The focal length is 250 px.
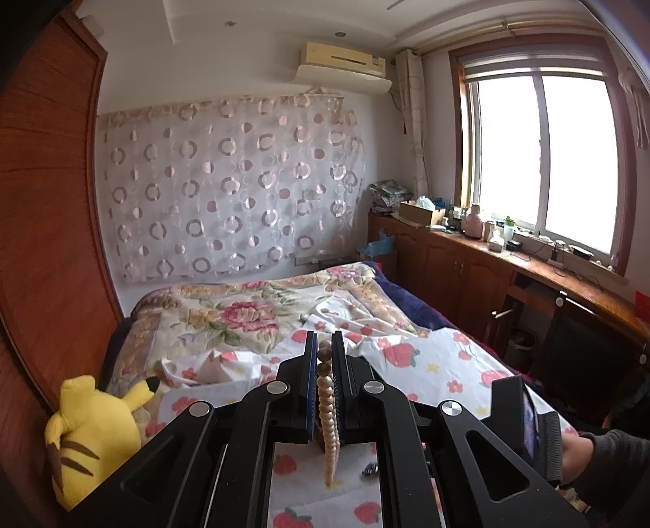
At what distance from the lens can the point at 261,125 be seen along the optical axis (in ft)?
5.552

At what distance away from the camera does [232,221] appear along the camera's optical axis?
1.905m

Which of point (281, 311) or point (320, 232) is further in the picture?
point (320, 232)

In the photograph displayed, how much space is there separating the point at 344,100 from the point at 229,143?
1.096 meters

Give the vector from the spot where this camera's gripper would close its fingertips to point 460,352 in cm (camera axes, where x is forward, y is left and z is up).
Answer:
(35.4, -30.5, -13.6)

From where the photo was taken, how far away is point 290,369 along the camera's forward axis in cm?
9.3

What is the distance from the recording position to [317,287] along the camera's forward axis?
1391 mm

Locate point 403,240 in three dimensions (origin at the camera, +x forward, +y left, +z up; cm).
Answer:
(197.3, -64.5, 29.3)

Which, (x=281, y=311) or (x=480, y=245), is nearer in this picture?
(x=281, y=311)

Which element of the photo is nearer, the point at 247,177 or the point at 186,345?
the point at 186,345

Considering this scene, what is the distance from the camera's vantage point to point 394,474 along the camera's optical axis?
43mm

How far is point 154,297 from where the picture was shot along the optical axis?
3.668 ft

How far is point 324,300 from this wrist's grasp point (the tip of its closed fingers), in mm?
1129

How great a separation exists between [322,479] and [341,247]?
2162 millimetres

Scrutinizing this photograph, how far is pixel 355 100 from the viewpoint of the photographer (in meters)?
1.882

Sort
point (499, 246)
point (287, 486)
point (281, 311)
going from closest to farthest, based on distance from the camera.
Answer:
point (287, 486), point (281, 311), point (499, 246)

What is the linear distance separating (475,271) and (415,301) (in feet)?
1.700

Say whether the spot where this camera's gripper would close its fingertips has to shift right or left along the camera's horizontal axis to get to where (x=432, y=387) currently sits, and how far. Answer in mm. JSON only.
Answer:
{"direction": "right", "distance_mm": 201}

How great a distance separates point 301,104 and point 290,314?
1717 millimetres

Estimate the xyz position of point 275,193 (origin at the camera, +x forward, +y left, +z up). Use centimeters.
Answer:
(196.0, 40.5, 68.0)

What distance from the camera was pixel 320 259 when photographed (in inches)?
90.70

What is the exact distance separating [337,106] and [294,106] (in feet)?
1.295

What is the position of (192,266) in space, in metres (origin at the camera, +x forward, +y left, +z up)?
(1.891, 1.106, 0.085)

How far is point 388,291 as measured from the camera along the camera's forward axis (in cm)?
133.4

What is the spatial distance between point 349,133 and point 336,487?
2.341 meters

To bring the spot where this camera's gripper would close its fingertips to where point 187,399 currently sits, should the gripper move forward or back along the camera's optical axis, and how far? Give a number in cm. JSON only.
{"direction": "forward", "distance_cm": 23.3}

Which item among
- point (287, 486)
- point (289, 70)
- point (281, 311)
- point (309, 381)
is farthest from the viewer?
point (289, 70)
